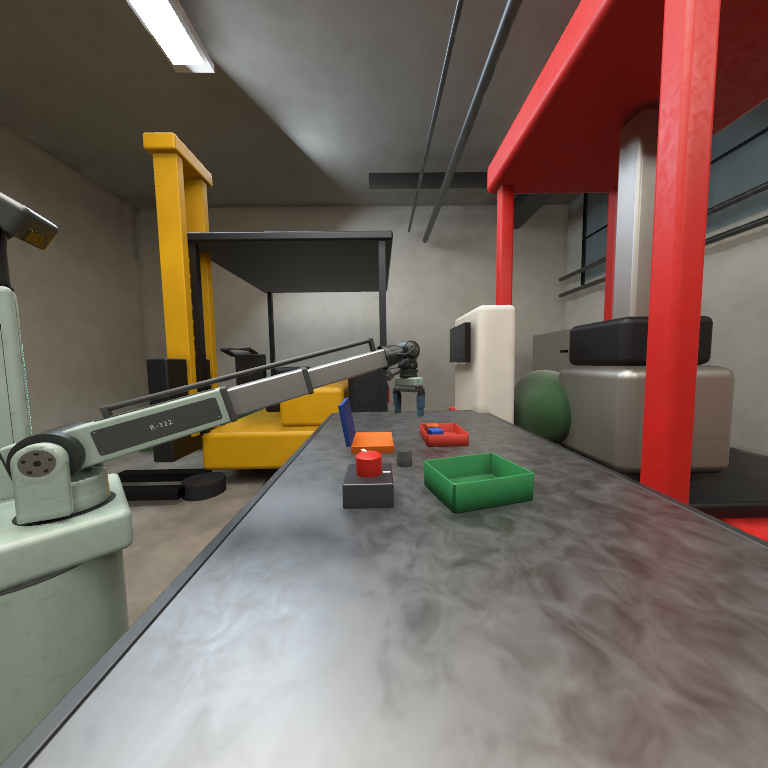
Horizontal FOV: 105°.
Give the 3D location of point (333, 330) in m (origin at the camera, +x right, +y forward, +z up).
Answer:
(-0.979, 5.653, 1.037)

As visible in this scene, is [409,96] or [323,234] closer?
[323,234]

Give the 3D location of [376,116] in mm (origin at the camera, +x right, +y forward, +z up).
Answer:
(-90, 3485, 3197)

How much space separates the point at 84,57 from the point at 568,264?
7004mm

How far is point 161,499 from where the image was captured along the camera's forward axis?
2.471 metres

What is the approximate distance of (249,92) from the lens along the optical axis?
3.151 meters

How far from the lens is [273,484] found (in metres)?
0.830

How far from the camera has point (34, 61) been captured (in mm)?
2797

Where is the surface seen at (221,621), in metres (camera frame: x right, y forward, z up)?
(-0.217, 0.389, -0.317)

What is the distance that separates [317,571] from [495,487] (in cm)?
42.0

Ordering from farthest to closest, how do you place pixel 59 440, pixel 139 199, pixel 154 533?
pixel 139 199
pixel 154 533
pixel 59 440

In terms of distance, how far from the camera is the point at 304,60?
282.8 cm

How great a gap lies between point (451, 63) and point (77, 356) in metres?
6.106

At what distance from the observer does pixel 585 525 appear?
600 millimetres

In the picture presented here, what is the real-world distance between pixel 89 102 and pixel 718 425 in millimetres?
6164

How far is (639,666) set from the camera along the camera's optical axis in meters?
0.324

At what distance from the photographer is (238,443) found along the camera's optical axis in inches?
108.57

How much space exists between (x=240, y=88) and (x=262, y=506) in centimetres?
437.4

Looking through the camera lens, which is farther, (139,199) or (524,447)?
(139,199)

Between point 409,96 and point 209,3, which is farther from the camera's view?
point 409,96

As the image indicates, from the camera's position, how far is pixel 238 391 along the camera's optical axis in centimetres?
77.8

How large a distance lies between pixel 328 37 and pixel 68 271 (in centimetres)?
465.0

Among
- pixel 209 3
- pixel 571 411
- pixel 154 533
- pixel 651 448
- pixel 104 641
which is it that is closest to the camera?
pixel 104 641
